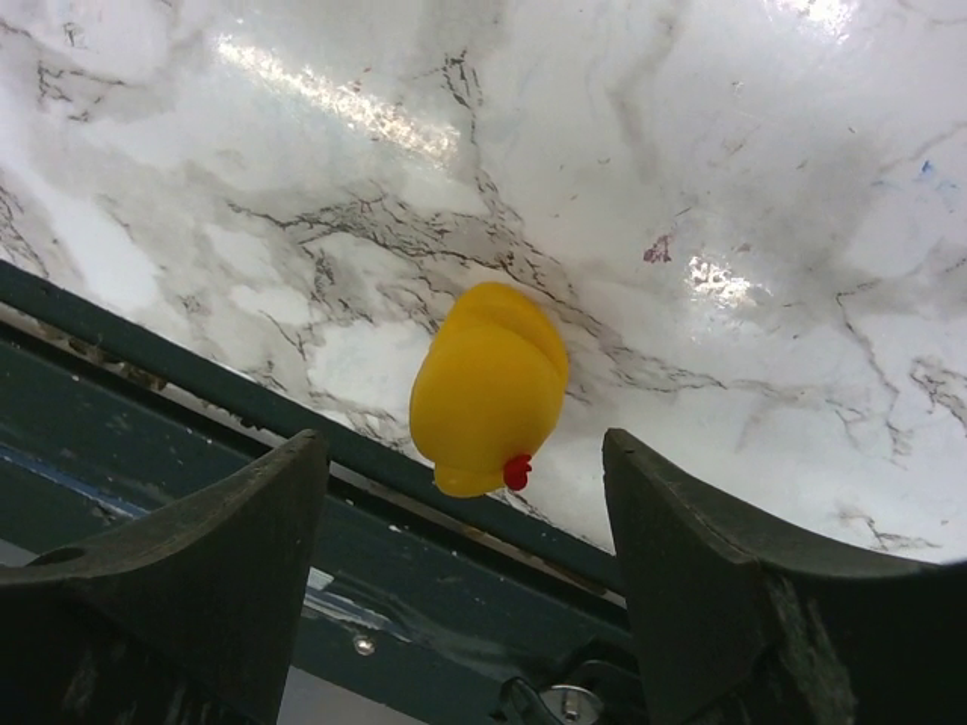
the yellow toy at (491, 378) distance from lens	14cm
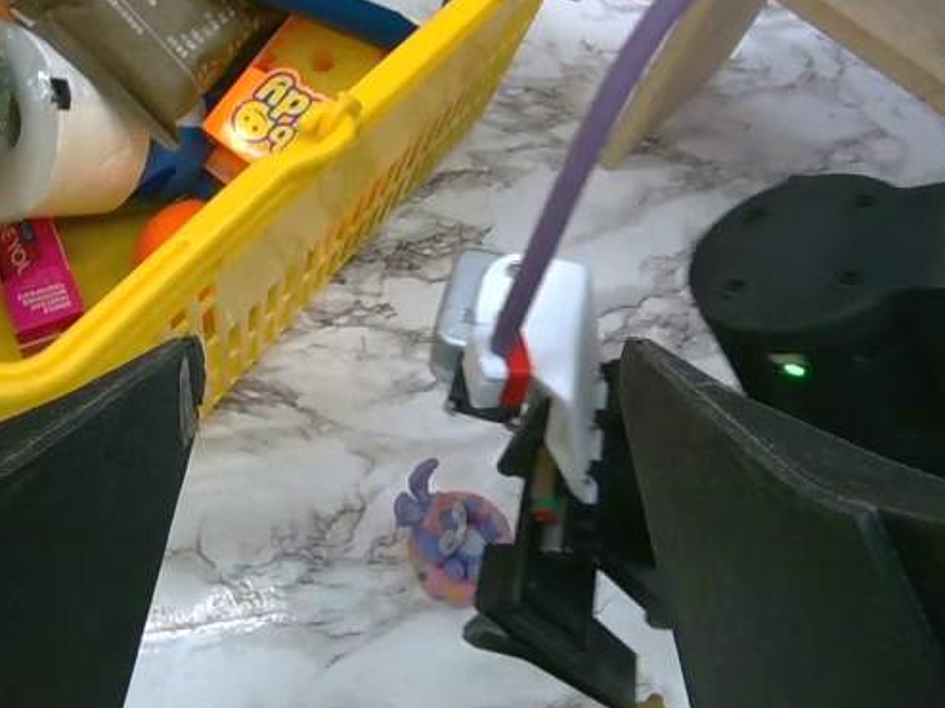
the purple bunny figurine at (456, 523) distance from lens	41cm
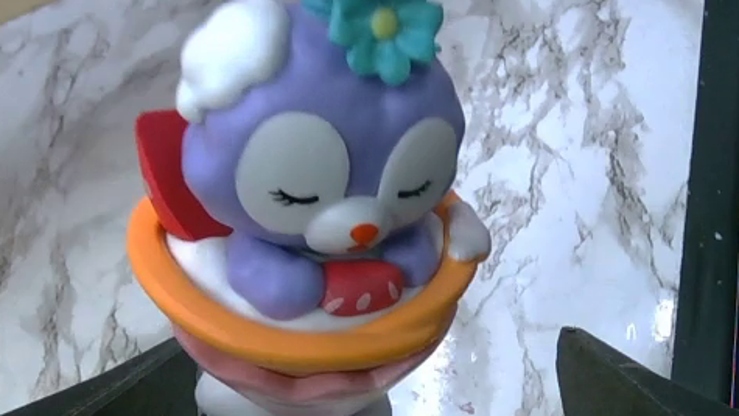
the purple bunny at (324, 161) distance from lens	7cm
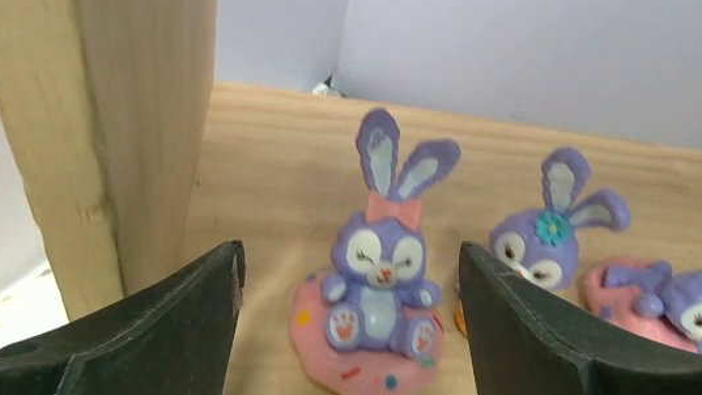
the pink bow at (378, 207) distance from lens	19cm
